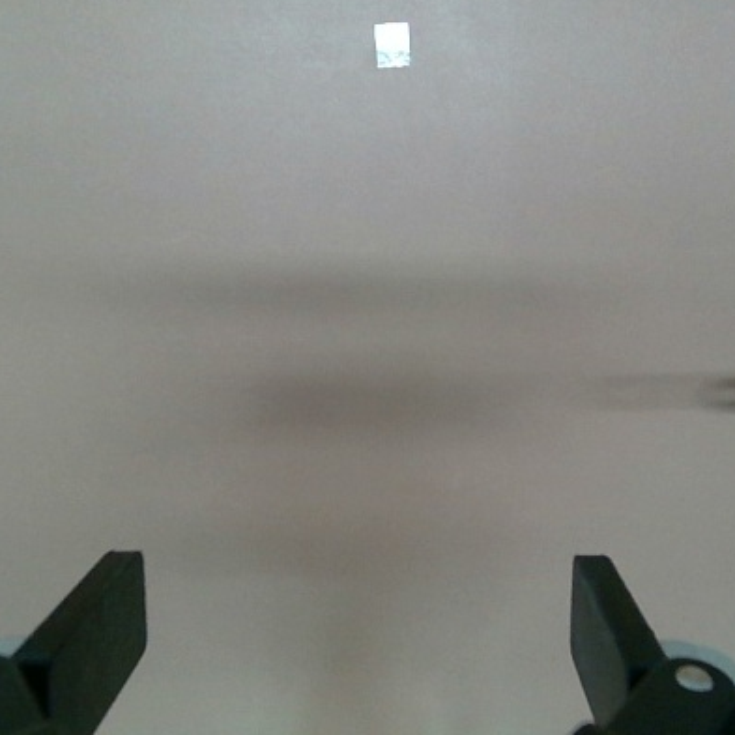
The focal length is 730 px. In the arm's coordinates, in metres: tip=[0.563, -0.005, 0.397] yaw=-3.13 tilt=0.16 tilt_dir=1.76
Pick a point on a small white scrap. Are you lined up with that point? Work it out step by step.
Small white scrap: at (395, 45)
Going straight down, the gripper lands at: (377, 249)
Offset right in the picture ≈ 0.017 m
Offset up in the picture ≈ 0.149 m
Picture right, in the arm's axes = (cos(yaw), sin(yaw)) = (cos(-3.13), sin(-3.13)) = (-1.000, -0.012)
Picture up, in the arm's axes = (-sin(yaw), cos(yaw)) = (0.012, -1.000)
Move = offset right × picture right + offset up × picture up = 0.017 × (-1.000, -0.012) + 0.149 × (0.012, -1.000) = (-0.015, -0.149) m
Goal = tip + move = (0.563, -0.005) + (-0.015, -0.149) = (0.548, -0.154) m
Length of the move = √((-0.015)² + (-0.149)²) = 0.150 m
Lined up (within 0.02 m)? 0.150 ≥ 0.02, so no
